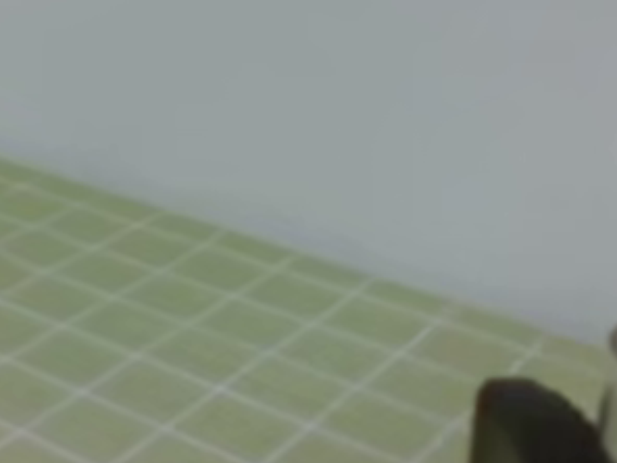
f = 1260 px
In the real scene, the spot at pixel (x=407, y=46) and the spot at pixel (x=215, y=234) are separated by 6.2 in, point to point.
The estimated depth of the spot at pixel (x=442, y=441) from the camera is 20.9 in.
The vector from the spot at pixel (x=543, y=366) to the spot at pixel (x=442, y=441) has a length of 3.3 in.
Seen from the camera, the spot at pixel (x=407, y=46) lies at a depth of 24.3 in.
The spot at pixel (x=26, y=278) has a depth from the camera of 25.2 in.
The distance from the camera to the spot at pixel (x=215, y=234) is 27.6 in.
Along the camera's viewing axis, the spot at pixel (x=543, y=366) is 23.3 in out.
